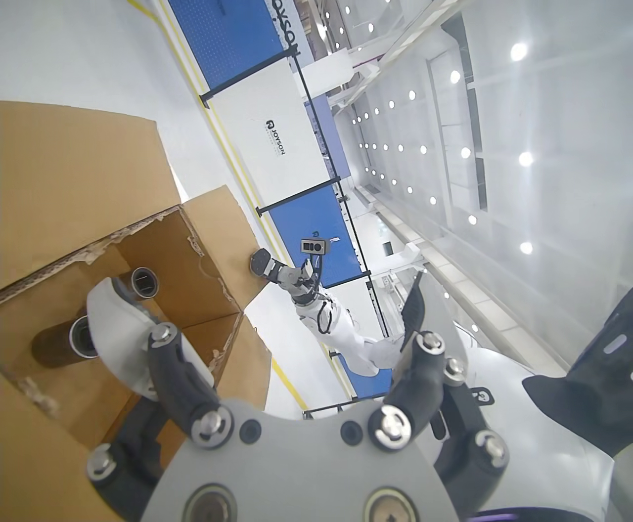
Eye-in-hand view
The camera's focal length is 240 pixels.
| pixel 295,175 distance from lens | 2.90 m |
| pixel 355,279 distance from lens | 3.61 m |
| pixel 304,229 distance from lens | 3.25 m |
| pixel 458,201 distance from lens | 5.28 m |
